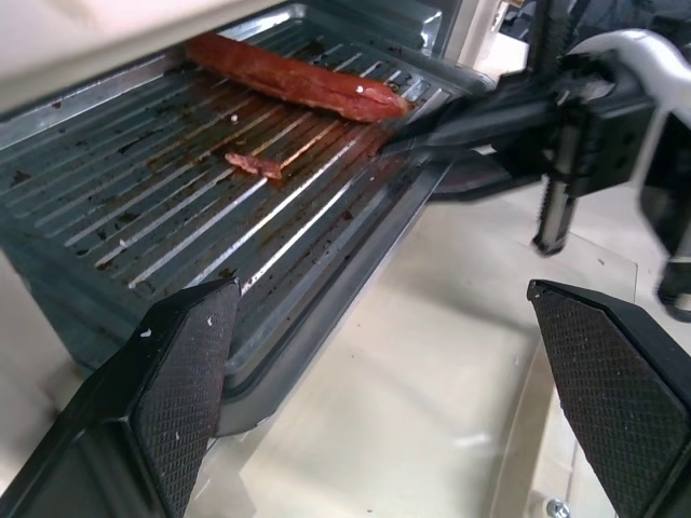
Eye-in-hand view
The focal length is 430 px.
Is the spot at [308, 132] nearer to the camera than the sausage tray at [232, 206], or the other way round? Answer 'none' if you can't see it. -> the sausage tray at [232, 206]
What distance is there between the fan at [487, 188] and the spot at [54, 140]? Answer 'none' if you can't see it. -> none
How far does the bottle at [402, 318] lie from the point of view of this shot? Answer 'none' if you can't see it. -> none
